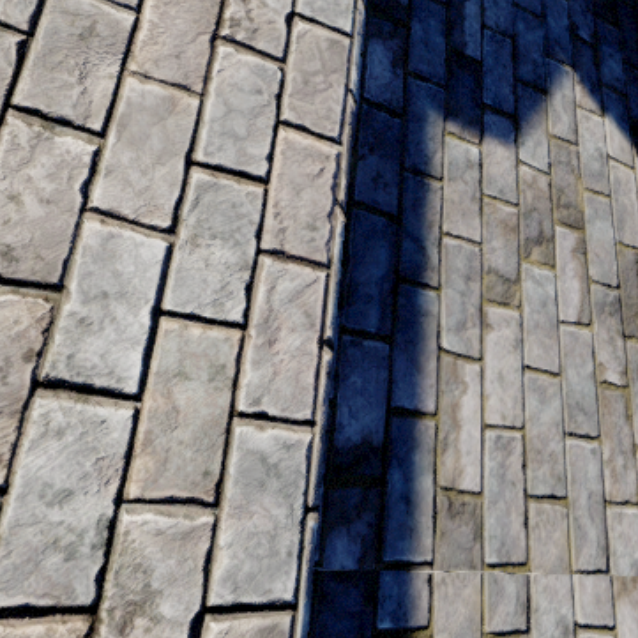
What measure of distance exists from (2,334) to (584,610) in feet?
9.82

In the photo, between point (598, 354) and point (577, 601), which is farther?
point (598, 354)

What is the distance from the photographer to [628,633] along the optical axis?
3.11m

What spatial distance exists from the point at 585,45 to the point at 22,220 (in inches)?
167

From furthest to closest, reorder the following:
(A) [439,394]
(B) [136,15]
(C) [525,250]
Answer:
(C) [525,250]
(A) [439,394]
(B) [136,15]

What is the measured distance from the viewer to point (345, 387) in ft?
8.57

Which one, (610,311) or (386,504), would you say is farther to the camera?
(610,311)

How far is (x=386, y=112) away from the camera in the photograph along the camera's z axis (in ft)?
9.74

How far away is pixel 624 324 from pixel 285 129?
2.91 meters

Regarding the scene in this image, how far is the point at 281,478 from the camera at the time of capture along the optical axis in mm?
1346

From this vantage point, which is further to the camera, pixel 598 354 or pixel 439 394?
pixel 598 354

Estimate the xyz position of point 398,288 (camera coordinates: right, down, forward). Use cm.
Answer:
(40, -17, 284)

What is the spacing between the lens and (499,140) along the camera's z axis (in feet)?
11.0

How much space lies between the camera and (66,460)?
3.79 ft

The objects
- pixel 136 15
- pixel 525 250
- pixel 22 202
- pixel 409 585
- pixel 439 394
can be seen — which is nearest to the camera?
pixel 22 202

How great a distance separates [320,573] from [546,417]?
1.46 m

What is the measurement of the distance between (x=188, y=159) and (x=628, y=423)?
3.12 meters

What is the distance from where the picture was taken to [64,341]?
1.18 meters

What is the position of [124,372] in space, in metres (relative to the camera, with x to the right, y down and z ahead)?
(-0.41, 0.10, 1.23)

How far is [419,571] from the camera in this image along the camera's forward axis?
2.61 meters

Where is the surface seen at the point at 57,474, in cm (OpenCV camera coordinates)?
(-50, 29, 115)

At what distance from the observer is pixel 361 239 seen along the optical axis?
9.04 feet

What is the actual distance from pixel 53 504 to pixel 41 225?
0.55 metres
